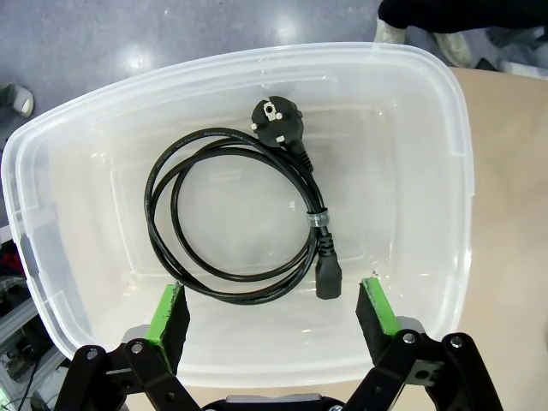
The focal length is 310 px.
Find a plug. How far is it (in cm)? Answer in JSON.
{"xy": [276, 117], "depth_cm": 21.7}
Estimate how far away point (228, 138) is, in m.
0.249
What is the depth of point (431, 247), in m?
0.199
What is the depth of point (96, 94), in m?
0.160
